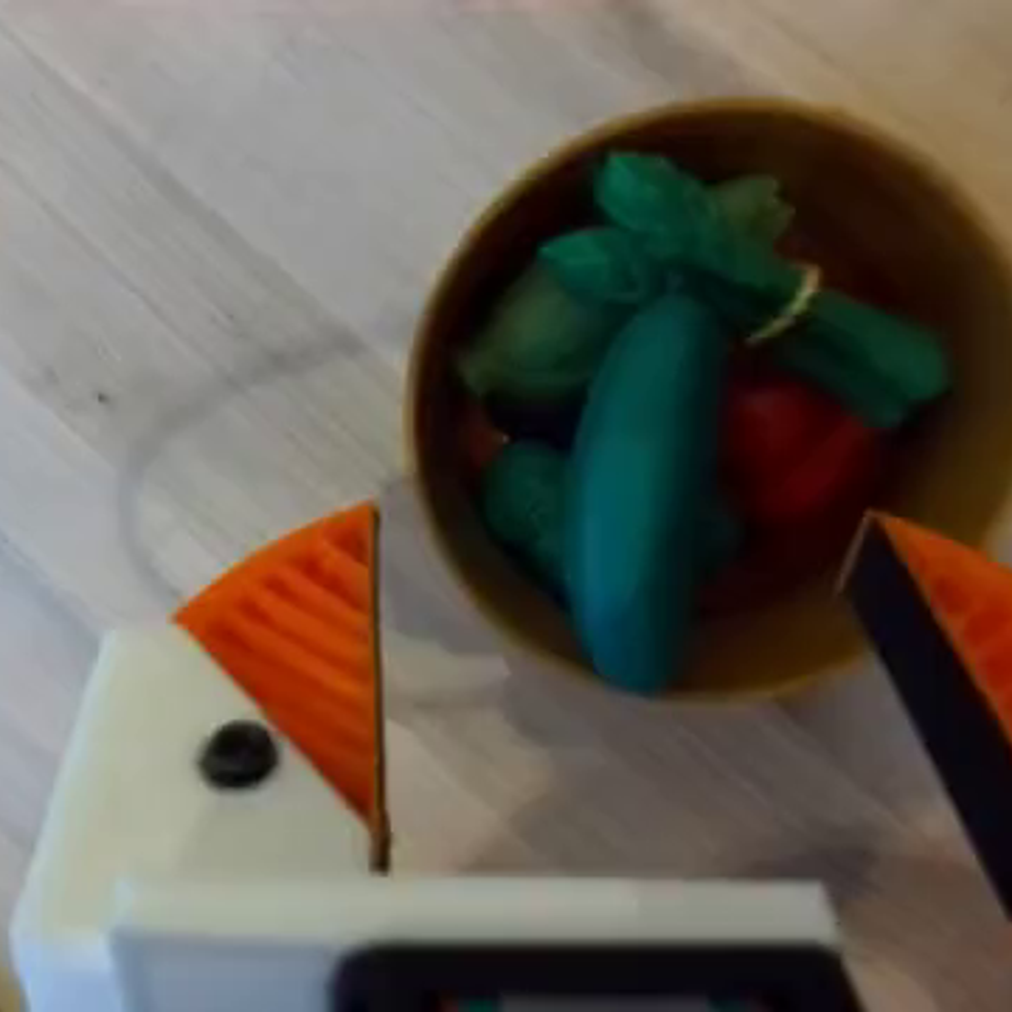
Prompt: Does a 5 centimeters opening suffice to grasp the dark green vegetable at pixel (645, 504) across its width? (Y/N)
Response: Y

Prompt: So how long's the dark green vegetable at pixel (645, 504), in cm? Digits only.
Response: 8.7

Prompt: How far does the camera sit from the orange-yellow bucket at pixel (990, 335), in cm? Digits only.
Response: 23.5

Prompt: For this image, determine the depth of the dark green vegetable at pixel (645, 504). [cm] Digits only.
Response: 21.5

